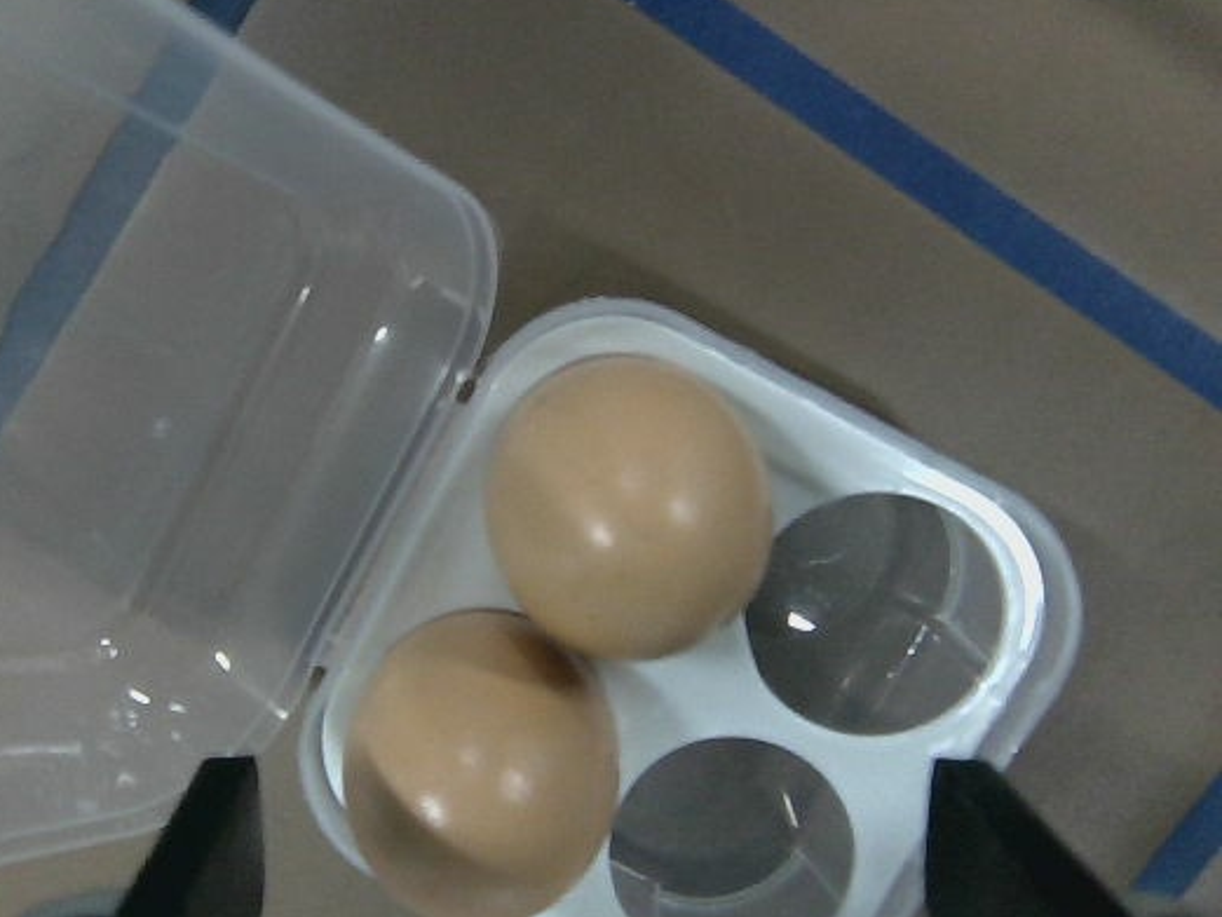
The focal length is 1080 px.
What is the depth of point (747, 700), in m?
0.180
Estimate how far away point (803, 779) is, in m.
0.192
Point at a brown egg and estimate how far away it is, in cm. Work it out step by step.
Location: (484, 739)
Edge pixels: (345, 769), (615, 769)
Span in the image = 615 − 345 = 270 px
Actual span ≈ 4.1 cm
Depth = focal length × actual span / span in the image = 1080 × 4.1 / 270 = 16.4 cm
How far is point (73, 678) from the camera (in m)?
0.213
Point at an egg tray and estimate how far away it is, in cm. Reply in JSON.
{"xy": [803, 915], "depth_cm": 19.0}
